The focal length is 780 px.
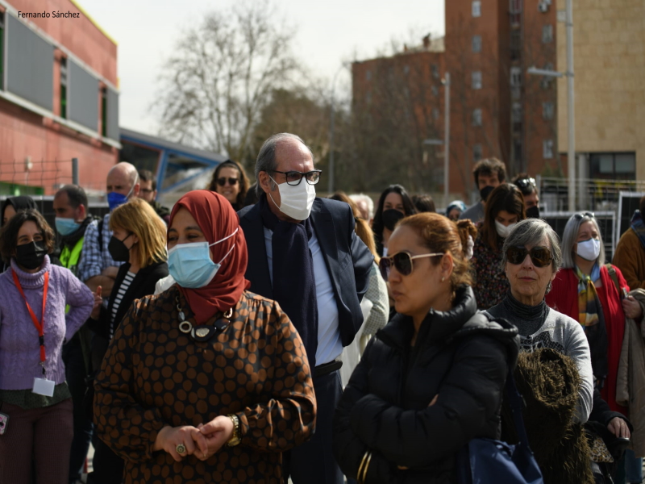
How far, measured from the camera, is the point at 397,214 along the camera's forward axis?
303 inches

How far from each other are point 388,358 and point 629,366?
341 cm

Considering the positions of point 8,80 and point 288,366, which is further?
point 8,80

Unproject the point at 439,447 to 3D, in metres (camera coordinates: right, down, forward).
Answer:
(0.41, 0.72, 2.77)

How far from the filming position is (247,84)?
52094 millimetres

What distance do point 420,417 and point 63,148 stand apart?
28.2 metres

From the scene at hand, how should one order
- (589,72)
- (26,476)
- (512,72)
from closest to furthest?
(26,476) < (589,72) < (512,72)

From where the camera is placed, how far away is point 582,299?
18.0 ft

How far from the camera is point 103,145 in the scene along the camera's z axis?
113ft

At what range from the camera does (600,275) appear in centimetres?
567

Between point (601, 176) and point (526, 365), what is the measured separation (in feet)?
111

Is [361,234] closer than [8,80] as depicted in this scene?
Yes

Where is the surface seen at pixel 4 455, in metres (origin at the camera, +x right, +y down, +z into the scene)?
(-2.07, 1.39, 5.10)

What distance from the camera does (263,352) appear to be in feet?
10.7

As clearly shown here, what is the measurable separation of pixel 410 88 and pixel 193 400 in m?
66.3

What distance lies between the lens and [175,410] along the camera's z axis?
315 cm

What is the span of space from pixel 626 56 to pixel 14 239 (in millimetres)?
31492

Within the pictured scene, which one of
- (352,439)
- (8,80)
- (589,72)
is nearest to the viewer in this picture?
(352,439)

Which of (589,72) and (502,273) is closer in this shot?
(502,273)

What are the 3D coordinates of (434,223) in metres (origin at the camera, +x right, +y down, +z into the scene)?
(0.44, -0.07, 3.10)

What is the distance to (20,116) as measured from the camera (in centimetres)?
2436

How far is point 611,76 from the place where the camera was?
32.7 meters

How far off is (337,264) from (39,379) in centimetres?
236
